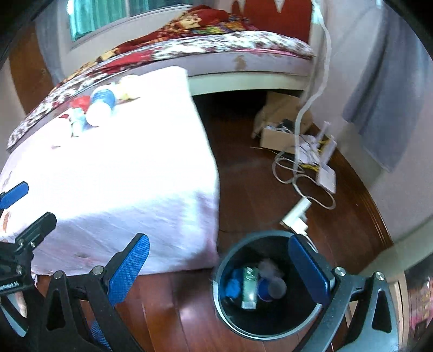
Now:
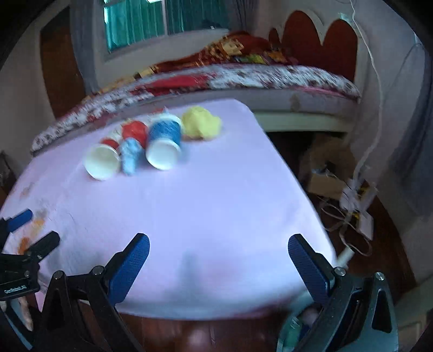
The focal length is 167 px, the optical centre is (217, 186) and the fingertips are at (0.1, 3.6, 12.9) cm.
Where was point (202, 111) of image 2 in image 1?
[132, 77]
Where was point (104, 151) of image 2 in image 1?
[61, 123]
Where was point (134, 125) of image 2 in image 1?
[82, 99]
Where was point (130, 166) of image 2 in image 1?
[77, 130]
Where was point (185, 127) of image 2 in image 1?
[119, 93]
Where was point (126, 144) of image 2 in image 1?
[74, 113]
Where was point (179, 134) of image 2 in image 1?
[113, 99]
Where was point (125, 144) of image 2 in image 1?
[74, 113]
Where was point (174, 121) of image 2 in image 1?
[107, 89]
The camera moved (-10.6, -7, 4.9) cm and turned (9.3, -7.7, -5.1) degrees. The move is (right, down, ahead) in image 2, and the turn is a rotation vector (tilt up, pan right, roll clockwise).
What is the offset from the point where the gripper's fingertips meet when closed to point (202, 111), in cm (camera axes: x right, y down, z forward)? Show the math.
Match in image 1: (132, 77)
Lens distortion: too large to triangulate
Depth ≈ 30.0 cm
Right of the camera ≈ -3.0 cm
Down from the camera ≈ -14.7 cm
Offset = (right, down, depth) - fingertips = (-3.0, -14.7, 30.0) - (0.1, 3.6, 12.9) = (-3.1, -18.3, 17.1) cm
Is that point where the fingertips would close? no
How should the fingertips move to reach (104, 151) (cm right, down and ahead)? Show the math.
Match in image 1: (61, 123)
Lens distortion: too large to triangulate
Depth ≈ 24.5 cm
Right of the camera ≈ -20.5 cm
Down from the camera ≈ -6.4 cm
Offset = (right, down, depth) - fingertips = (-20.5, -6.4, 24.5) - (0.1, 3.6, 12.9) = (-20.6, -10.0, 11.6) cm
Is that point where the fingertips would close? no
